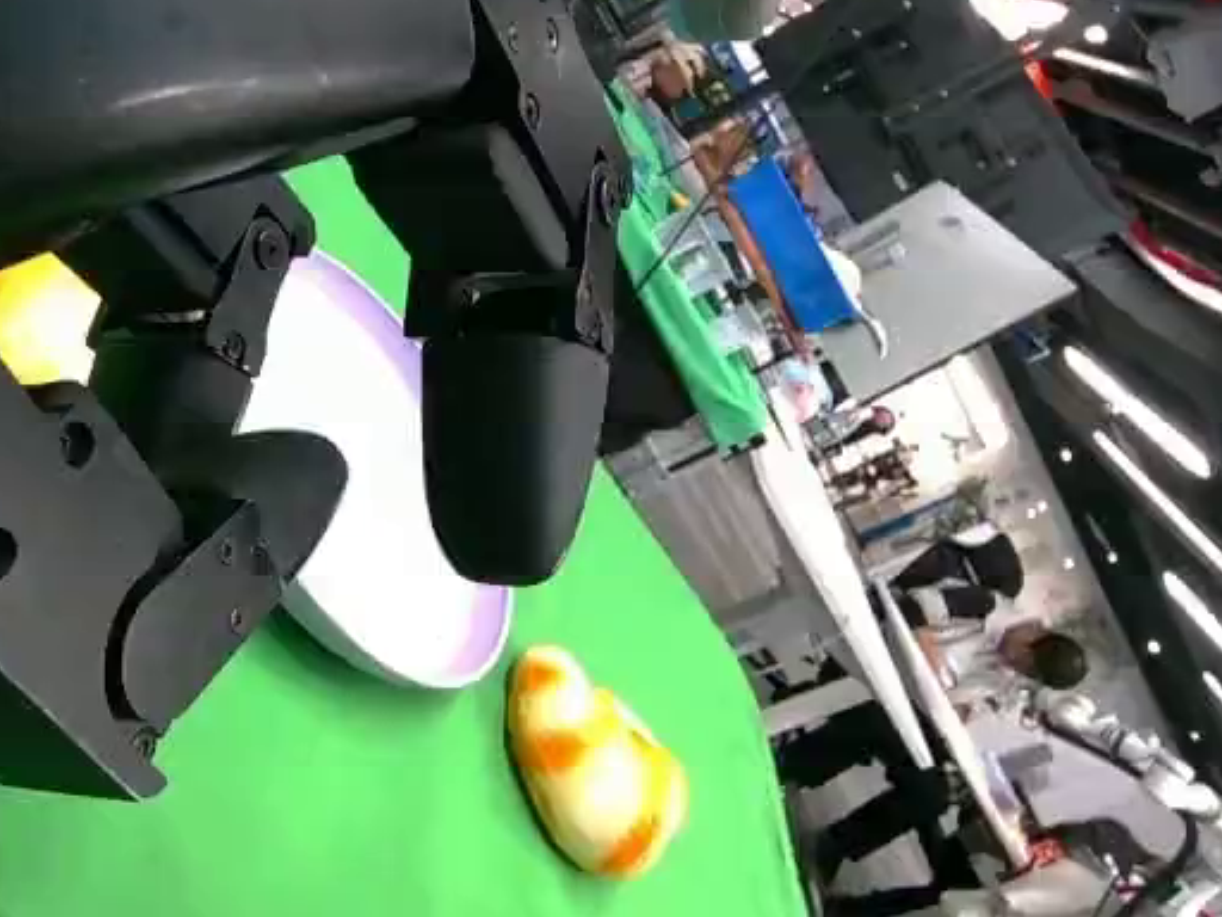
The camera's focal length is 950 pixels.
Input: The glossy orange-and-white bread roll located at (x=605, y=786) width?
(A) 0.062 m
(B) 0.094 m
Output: B
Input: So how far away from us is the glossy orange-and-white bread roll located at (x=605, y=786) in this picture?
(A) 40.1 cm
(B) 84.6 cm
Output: A
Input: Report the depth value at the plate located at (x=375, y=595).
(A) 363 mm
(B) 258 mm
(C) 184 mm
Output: A
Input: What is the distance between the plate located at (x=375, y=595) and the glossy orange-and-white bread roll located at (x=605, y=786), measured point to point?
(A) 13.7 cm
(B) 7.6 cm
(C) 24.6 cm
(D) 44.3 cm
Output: A
